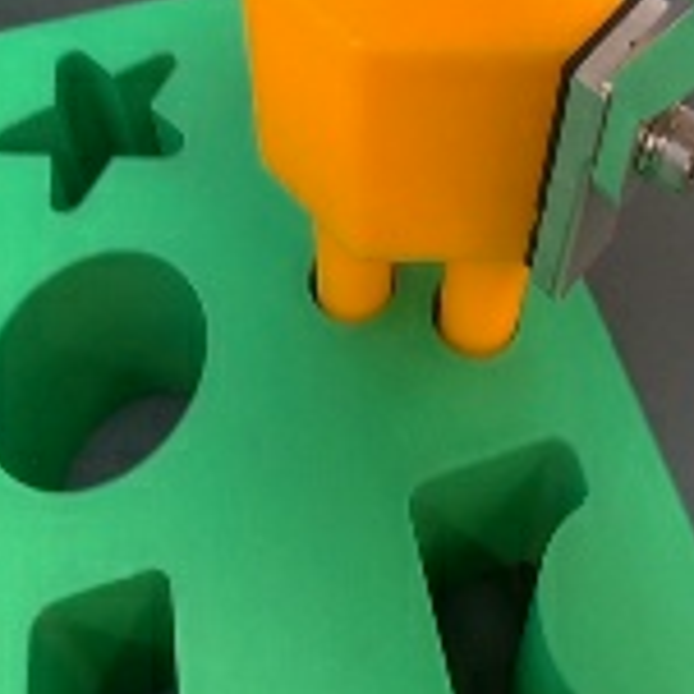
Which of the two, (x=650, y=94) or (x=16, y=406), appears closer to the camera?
(x=650, y=94)

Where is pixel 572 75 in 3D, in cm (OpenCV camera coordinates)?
(3.4, -3.1, 10.5)

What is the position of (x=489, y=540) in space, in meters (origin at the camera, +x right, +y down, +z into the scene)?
(0.036, 0.036, 0.183)

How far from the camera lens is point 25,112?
0.713 ft

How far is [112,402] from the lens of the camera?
0.22 meters

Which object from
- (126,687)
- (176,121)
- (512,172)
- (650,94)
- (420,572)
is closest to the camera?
(650,94)

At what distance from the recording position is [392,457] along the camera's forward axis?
0.16 metres

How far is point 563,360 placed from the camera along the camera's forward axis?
16.7cm

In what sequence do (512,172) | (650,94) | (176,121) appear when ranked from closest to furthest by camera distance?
(650,94) → (512,172) → (176,121)

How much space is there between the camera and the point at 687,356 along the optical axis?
0.22 m

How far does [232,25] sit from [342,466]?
0.13 m

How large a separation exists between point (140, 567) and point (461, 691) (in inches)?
3.28

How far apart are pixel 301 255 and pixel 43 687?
9.1cm

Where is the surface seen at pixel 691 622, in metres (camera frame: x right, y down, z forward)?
(0.067, 0.040, 0.139)

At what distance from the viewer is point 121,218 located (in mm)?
195

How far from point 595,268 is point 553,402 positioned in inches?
3.68

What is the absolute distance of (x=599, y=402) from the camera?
6.37 inches

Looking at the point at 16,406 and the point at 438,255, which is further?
the point at 16,406

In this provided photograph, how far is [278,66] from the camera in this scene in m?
0.13

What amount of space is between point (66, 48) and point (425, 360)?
14.4 centimetres

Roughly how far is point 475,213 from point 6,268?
126 mm

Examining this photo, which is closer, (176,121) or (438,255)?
(438,255)

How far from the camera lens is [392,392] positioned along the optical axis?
16.6cm
